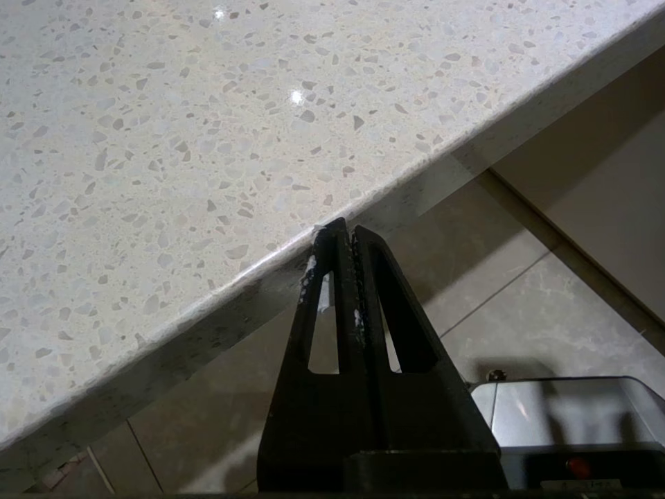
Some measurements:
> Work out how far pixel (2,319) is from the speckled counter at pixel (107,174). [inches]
About 2.0 inches apart.
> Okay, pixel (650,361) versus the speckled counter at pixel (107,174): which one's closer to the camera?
the speckled counter at pixel (107,174)
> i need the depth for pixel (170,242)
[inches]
Roughly 4.8 inches.
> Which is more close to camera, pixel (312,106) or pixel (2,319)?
Pixel (2,319) sits closer.
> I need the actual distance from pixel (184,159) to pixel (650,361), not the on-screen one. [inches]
Roughly 42.8 inches.
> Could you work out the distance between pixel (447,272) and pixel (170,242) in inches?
Around 38.5 inches, point to point.
